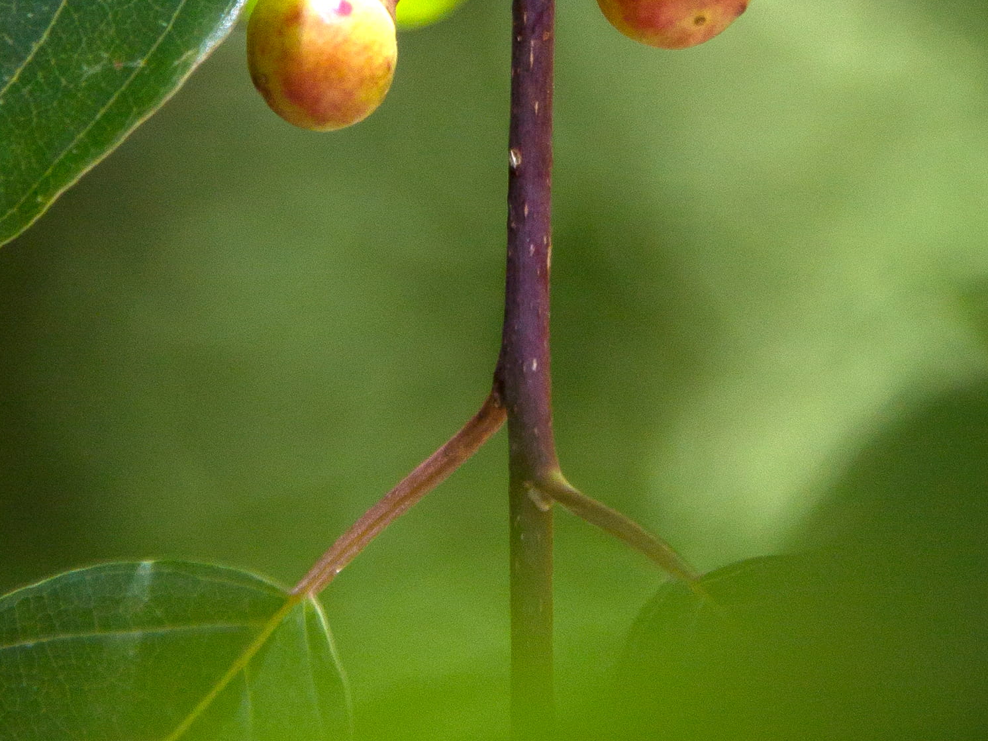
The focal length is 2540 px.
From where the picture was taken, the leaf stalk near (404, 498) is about 5.5 in away.
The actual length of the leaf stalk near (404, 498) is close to 0.6 in.
